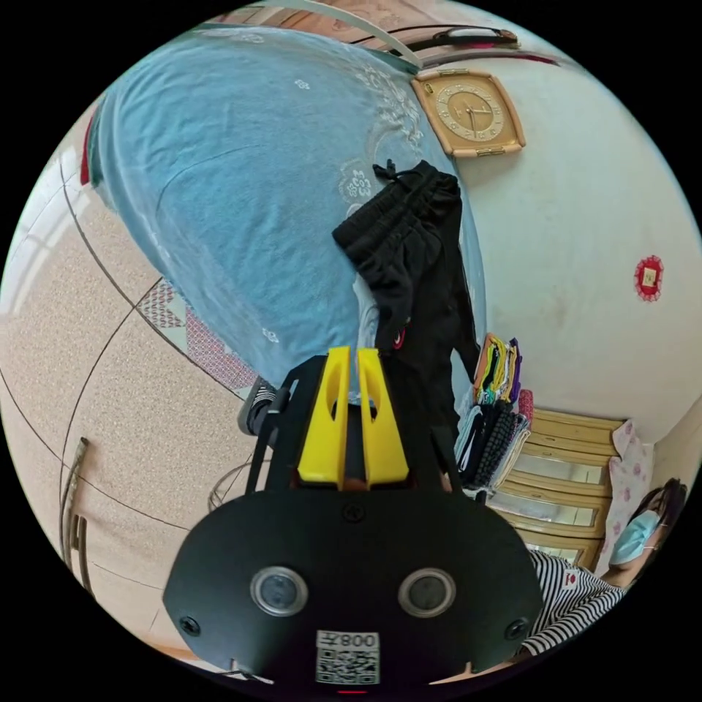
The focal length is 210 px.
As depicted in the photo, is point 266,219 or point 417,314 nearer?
point 266,219

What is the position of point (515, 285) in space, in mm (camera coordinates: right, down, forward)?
(1104, -479, 1093)

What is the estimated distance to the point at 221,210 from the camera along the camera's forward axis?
0.15 m

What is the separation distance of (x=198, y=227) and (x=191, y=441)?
0.95 m

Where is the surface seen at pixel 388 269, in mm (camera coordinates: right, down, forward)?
(54, -131, 294)

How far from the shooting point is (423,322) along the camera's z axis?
46.0 centimetres

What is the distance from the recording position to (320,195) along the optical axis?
0.725 feet

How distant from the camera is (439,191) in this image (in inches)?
15.09

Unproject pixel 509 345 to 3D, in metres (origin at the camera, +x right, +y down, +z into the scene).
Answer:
(1.168, -0.077, 1.275)

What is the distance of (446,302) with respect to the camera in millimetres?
513

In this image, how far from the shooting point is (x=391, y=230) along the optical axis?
0.30 meters

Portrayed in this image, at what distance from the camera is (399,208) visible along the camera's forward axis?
0.31 metres

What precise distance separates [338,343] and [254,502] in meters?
0.25

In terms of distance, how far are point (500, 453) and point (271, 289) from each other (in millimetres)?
1372

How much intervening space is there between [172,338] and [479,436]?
5.399 feet

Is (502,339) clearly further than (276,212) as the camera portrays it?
Yes

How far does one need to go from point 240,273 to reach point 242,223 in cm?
5.7

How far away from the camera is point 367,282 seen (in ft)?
0.98

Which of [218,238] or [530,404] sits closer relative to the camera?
[218,238]

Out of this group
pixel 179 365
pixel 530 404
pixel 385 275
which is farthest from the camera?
pixel 530 404

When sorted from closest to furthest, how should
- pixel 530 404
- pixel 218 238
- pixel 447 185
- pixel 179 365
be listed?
pixel 218 238 → pixel 447 185 → pixel 179 365 → pixel 530 404

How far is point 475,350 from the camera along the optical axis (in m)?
1.04

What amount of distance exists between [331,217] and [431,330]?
35.9 centimetres
